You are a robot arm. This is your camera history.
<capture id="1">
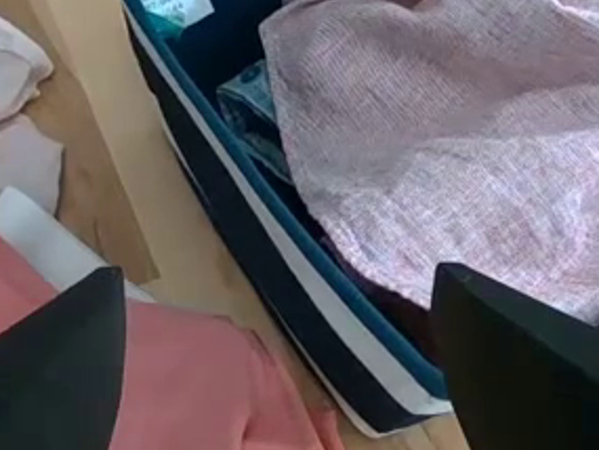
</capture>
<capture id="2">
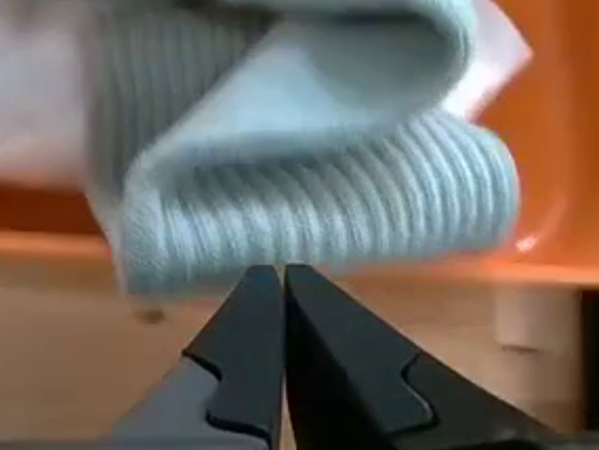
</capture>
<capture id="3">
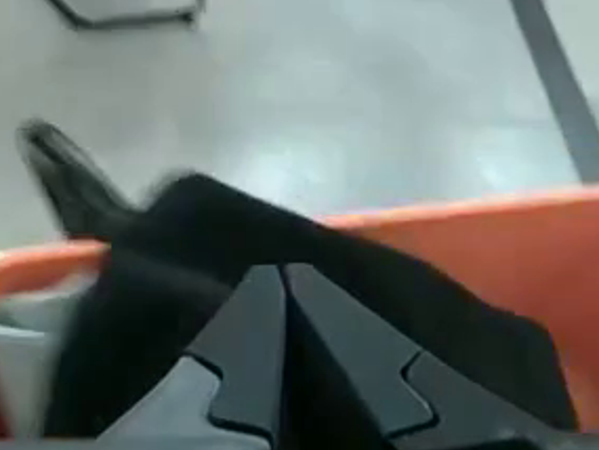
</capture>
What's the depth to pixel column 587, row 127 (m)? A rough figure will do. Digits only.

1.38

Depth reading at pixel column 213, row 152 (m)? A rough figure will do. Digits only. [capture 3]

1.29

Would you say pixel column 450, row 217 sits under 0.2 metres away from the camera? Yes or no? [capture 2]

Yes

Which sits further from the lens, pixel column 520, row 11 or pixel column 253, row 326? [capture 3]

pixel column 520, row 11

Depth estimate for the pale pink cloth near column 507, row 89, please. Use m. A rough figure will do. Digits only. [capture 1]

0.31

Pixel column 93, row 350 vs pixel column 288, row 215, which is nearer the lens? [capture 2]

pixel column 288, row 215

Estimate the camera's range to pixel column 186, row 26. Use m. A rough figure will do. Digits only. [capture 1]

0.38

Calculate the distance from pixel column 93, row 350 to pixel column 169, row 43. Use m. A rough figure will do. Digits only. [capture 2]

0.08

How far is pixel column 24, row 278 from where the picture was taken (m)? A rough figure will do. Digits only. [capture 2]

0.17

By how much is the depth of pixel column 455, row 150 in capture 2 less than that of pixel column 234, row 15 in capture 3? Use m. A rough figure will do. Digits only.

1.34

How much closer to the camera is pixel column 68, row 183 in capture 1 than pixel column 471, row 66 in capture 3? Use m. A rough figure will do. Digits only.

1.04

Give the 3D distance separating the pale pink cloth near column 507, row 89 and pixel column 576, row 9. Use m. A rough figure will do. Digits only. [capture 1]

0.04

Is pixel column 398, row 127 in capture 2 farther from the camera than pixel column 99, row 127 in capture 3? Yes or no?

No

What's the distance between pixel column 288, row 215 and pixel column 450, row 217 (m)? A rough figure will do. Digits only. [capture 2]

0.03

